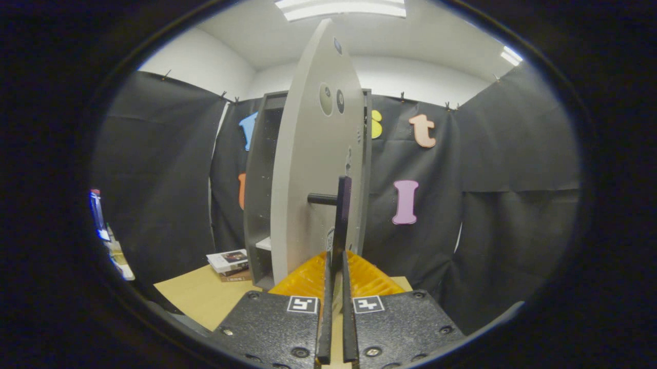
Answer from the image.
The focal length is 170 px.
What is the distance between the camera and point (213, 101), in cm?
Approximately 78.5 centimetres.
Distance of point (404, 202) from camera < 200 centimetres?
yes
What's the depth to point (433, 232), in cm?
It's 89.7 centimetres away.
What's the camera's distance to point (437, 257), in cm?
Somewhere near 86.8 centimetres.
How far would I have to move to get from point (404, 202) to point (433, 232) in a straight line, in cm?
approx 32.8 centimetres
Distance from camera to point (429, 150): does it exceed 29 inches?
yes
